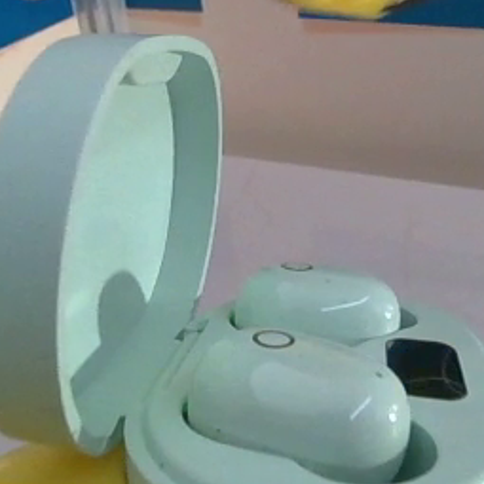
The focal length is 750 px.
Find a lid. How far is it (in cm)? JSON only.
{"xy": [42, 365], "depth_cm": 5.7}
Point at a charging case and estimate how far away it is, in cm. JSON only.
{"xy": [88, 336], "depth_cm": 8.1}
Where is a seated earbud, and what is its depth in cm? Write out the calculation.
Pixel: (295, 397)
Edges: (198, 367), (409, 436)
Size in the image = √((409 - 198)² + (436 - 367)²) = 222 px
Actual size ≈ 2.0 cm
Distance from the camera = focal length × actual size / size in the image = 750 × 2.0 / 222 = 6.8 cm
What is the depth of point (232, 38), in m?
0.796
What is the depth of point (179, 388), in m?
0.072
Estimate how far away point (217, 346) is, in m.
0.072
